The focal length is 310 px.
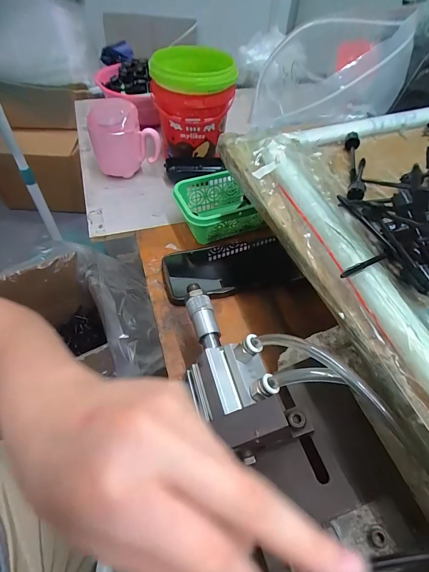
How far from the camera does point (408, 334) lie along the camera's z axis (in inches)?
7.24

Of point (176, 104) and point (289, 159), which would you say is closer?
point (289, 159)

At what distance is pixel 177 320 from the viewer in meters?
0.366

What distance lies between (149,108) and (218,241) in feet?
1.185

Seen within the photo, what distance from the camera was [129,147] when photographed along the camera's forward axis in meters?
0.496

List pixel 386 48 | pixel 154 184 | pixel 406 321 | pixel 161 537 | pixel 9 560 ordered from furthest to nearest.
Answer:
pixel 154 184
pixel 386 48
pixel 9 560
pixel 406 321
pixel 161 537

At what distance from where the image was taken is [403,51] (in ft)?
1.306

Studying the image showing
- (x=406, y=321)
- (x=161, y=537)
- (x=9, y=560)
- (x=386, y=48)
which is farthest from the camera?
(x=386, y=48)

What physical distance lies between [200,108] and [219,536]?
1.662 feet

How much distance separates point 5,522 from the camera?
1.085ft

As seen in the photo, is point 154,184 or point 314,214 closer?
point 314,214

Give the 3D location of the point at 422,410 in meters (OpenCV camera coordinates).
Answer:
(0.113, 0.068, 0.170)

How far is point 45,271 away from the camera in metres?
0.770

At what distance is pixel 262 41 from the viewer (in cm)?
77.4

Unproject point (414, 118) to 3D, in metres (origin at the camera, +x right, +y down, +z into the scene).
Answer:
(0.243, -0.203, 0.381)

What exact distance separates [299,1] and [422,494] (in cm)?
179.2

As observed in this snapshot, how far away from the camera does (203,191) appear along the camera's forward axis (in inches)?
18.24

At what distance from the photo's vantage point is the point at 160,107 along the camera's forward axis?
51.5 cm

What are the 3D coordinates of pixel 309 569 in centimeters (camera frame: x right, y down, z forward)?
(3.4, 10.2, 11.3)

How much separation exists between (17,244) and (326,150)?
1.712 m

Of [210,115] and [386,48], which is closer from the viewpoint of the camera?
[386,48]

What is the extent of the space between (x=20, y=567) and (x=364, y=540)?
34.0 centimetres

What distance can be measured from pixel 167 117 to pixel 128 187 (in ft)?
0.424
